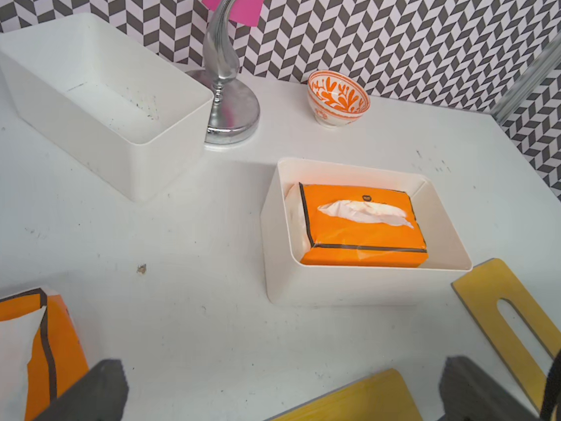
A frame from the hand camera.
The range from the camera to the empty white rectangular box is 40 centimeters.
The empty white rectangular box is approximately 17 centimeters in width.
